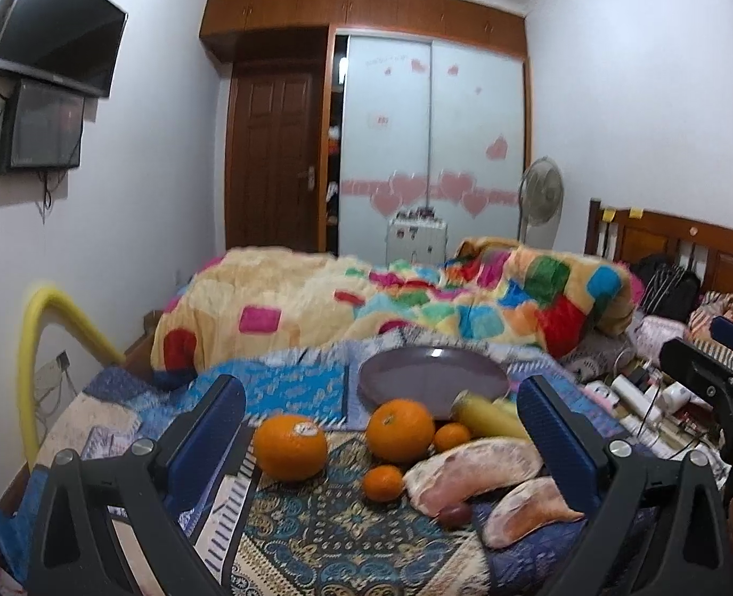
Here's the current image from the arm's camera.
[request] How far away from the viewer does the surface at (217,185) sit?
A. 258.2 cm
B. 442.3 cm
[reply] A.
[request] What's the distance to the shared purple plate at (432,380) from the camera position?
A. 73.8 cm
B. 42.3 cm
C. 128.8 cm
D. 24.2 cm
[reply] B.
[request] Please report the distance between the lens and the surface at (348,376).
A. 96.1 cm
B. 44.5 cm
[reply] B.
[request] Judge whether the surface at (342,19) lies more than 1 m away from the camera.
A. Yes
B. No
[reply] A.
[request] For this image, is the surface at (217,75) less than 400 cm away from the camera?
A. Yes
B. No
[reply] A.
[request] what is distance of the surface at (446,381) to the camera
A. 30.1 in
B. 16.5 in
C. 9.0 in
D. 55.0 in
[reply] B.
